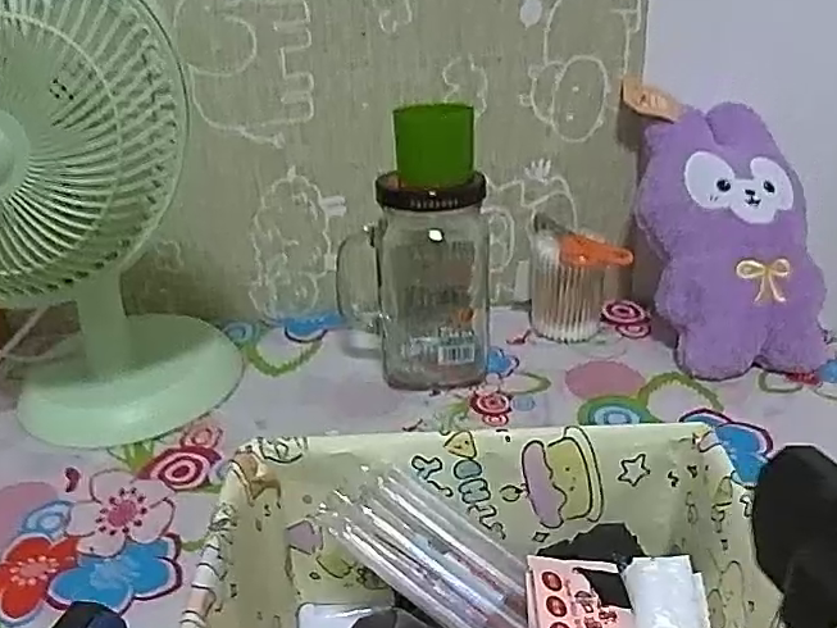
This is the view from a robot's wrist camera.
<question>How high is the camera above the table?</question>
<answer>271 millimeters</answer>
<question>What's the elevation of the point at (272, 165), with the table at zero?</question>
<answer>127 millimeters</answer>
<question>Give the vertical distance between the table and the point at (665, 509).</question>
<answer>60 millimeters</answer>
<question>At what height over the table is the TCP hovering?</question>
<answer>176 millimeters</answer>
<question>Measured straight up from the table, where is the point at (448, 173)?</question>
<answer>146 millimeters</answer>
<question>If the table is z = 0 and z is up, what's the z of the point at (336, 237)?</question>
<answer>63 millimeters</answer>
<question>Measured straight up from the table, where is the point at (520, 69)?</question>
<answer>195 millimeters</answer>
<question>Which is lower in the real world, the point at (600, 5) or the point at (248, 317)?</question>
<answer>the point at (248, 317)</answer>
